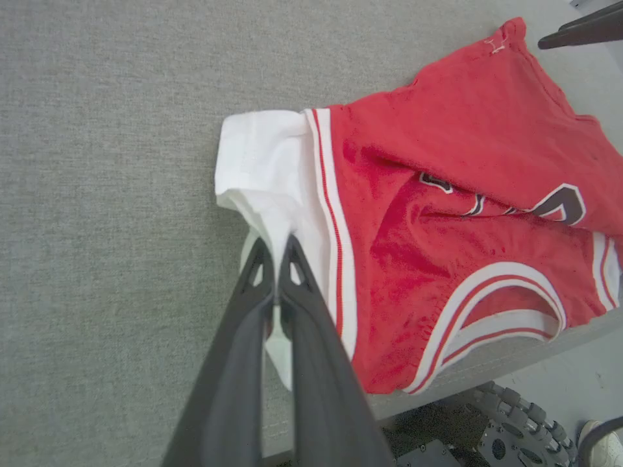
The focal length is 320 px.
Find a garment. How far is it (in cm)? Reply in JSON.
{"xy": [456, 192], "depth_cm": 20.0}
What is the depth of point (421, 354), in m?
0.184
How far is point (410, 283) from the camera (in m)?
0.187
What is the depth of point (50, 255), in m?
0.137
